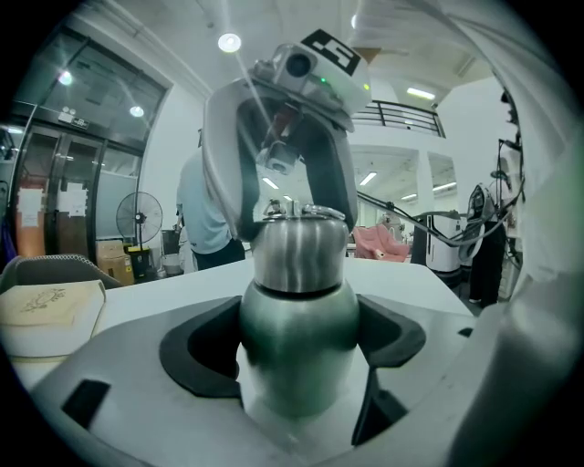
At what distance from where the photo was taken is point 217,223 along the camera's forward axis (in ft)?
2.326

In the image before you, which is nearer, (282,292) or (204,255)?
(282,292)

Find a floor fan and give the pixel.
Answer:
(138, 219)

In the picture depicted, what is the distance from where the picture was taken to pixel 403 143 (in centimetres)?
258.4

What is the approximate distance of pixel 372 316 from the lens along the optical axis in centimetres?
6.7

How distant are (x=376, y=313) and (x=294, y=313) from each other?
0.156 feet

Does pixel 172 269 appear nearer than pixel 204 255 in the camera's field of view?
No

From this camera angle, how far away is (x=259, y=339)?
0.063 metres

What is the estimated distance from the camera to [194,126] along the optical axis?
8.710 feet

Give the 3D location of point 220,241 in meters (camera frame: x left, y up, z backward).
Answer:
(0.432, -0.054, -0.746)

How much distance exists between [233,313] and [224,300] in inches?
0.40

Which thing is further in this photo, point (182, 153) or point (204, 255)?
point (182, 153)

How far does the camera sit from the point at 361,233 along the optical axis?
2090 millimetres

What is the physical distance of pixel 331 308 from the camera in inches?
2.52

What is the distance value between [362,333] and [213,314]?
9.2cm

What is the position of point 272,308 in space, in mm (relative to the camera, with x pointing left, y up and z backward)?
(11, -38, -63)

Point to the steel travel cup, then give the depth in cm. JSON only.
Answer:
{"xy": [298, 310], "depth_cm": 6.1}

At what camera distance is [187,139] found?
8.382 ft
